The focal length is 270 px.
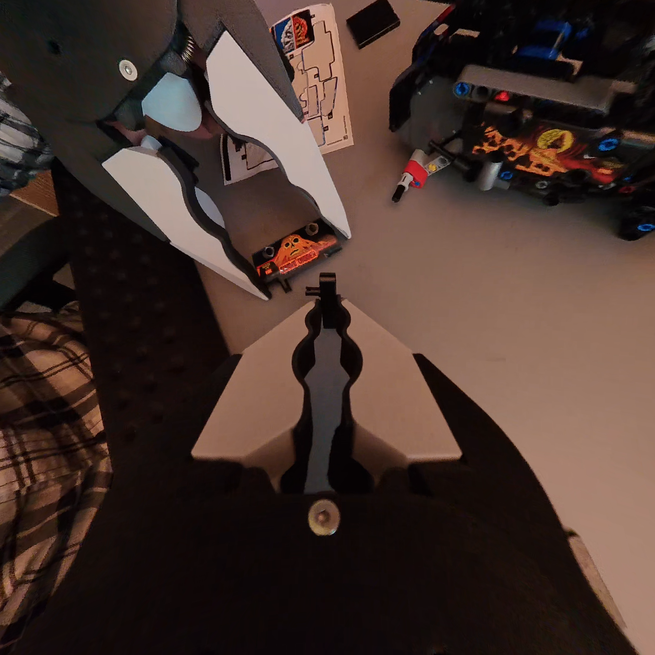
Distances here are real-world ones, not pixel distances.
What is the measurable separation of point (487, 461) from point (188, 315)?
18.4 centimetres

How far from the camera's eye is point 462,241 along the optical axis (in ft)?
0.522

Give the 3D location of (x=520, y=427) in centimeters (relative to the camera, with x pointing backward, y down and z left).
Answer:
(-13.3, 4.9, -9.4)

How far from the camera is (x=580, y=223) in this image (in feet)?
0.470

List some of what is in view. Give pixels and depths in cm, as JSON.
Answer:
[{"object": "side pin", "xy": [313, 291], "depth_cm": 14.4}, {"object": "sticker sheet", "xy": [319, 78], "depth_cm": 21.5}, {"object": "black tile", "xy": [372, 23], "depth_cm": 20.7}, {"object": "panel", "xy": [296, 249], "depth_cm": 17.3}]

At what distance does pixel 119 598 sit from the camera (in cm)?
4.0

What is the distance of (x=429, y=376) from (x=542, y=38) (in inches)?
5.46

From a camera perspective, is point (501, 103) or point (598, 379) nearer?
point (501, 103)

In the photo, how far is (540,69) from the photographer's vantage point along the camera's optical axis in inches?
4.11

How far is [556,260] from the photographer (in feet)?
0.470

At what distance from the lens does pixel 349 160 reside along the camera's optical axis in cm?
19.2

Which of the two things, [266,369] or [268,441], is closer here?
[268,441]

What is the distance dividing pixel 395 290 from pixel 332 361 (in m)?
0.057

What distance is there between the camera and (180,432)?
0.224 ft

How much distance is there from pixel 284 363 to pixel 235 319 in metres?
0.116

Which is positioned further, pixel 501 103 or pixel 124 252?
pixel 124 252

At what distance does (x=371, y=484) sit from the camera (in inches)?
5.77

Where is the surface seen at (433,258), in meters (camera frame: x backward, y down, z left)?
(-0.162, -0.041, -0.062)
